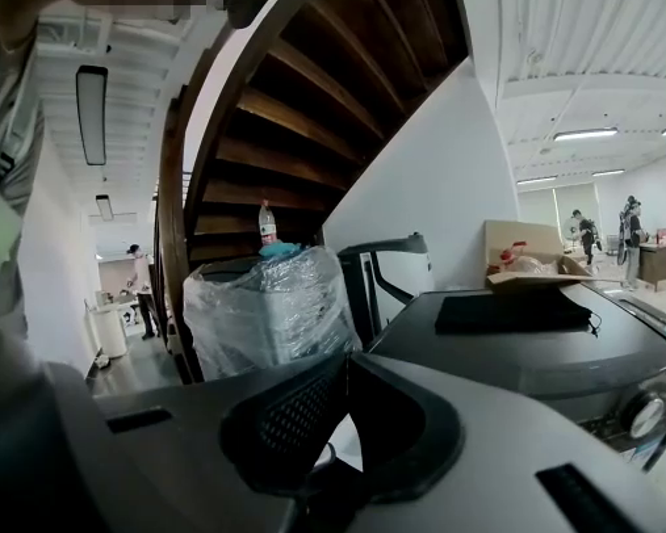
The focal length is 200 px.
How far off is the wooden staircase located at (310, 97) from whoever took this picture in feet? About 3.0 feet
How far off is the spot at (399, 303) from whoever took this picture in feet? About 3.7 feet
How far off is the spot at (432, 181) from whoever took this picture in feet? About 4.6 feet
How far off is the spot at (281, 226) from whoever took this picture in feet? About 5.8 feet
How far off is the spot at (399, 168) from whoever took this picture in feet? About 4.9 feet
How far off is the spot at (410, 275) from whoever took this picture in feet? About 3.7 feet
